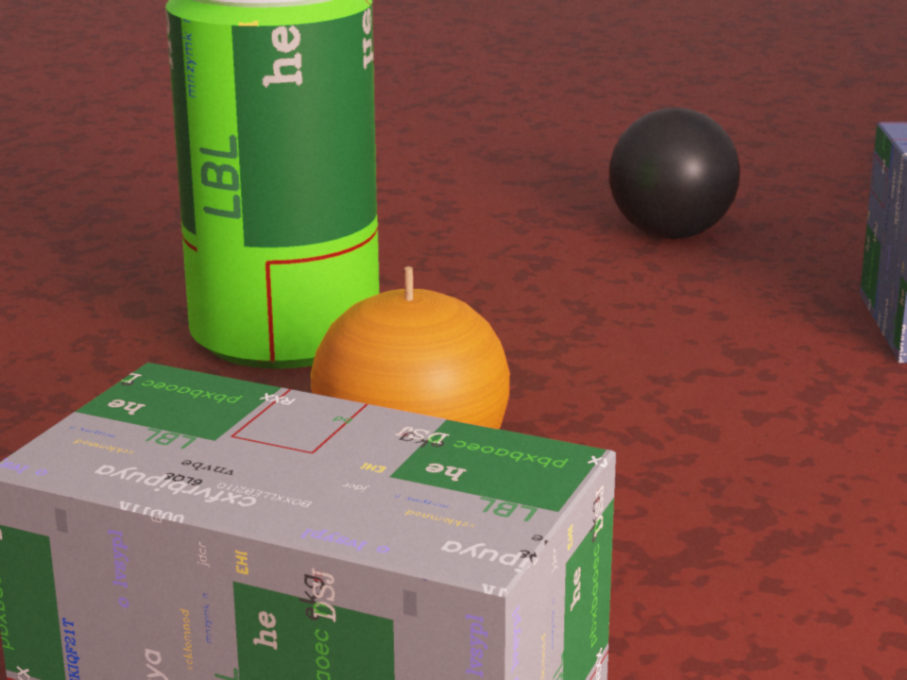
Any idea how wide the ball is?
(A) 11.7 centimeters
(B) 5.5 centimeters
B
